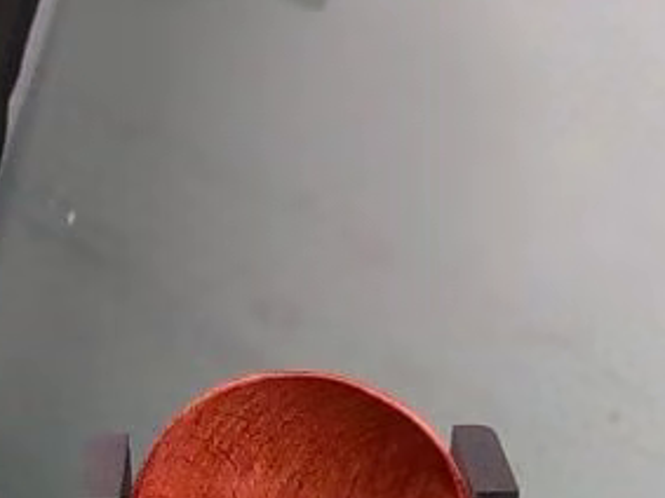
What's the range from the camera to the spot at [121, 221] (millimeters)?
Answer: 847
How long would a straight line from the spot at [121, 221] to the spot at [165, 99] be (millimeters)?
Answer: 122
Which one is less deep in the scene, the spot at [600, 475] or the spot at [55, 221]?
Answer: spot at [600, 475]
Estimate how far from the lens the spot at [191, 31] is. [millimeters]
Answer: 804
From where this photo was taken, how far away is the spot at [165, 99] (millimeters)?
Answer: 820
For this image, is the spot at [29, 163] less than 600 millimetres away from the camera? Answer yes or no.
Answer: no
From the viewpoint of this shot, is the spot at [313, 330] under 1000 millimetres away? Answer yes or no.
Answer: yes
Not the pixel distance, the real one: how far is the spot at [313, 330] from the spot at [29, 163] (millimeters)?
Answer: 335
